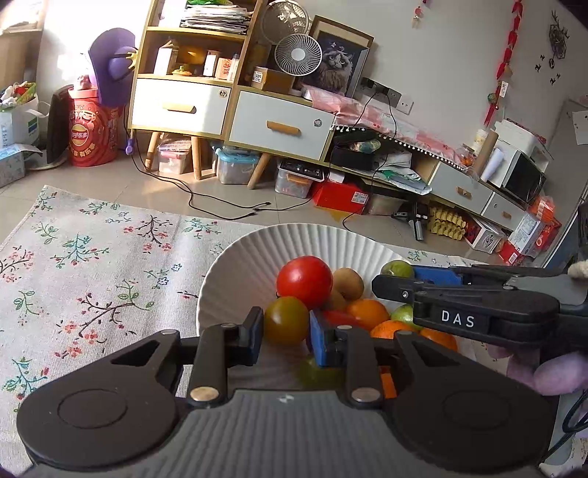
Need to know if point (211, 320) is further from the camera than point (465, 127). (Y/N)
N
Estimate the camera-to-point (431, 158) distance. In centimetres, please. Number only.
108.4
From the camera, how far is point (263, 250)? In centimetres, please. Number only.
20.7
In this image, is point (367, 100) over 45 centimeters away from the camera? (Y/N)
Y
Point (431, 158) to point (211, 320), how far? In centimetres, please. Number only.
127.0
